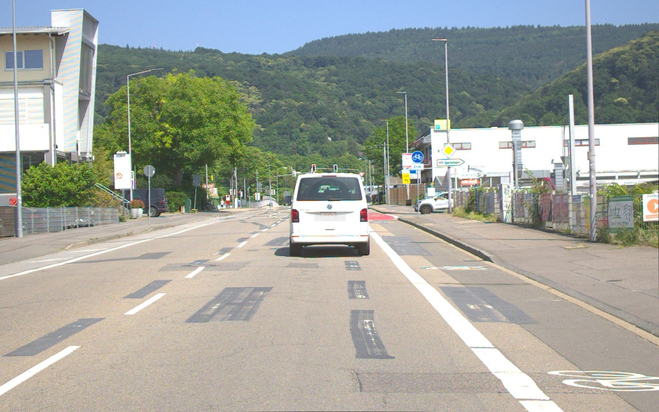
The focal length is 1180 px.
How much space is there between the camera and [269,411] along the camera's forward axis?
8146 mm

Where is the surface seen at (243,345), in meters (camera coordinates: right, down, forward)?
(-0.82, 1.40, 11.53)

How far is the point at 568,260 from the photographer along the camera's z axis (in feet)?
77.0

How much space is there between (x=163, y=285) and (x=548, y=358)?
9.33m

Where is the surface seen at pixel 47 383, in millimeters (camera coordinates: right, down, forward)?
(-2241, 1441, 9405)

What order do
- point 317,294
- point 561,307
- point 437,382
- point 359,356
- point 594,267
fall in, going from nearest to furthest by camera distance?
point 437,382 < point 359,356 < point 561,307 < point 317,294 < point 594,267

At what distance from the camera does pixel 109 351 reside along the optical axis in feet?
37.0

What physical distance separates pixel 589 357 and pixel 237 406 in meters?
4.17

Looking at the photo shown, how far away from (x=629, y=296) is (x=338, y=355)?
668cm

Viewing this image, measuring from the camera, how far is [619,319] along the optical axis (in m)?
14.1

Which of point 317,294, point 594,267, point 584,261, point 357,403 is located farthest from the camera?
point 584,261

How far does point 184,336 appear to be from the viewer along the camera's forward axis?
12329 mm

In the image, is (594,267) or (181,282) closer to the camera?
(181,282)

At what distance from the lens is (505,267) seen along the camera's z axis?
2335 cm

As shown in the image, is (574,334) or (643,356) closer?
(643,356)

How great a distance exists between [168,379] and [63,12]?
66259 mm

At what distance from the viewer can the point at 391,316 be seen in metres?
14.3

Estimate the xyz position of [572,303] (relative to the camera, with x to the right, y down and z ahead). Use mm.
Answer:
(3342, 1380, 16029)

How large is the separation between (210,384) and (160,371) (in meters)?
0.82

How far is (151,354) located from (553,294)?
8072 millimetres

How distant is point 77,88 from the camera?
72736 mm

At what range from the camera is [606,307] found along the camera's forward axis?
15.4 meters
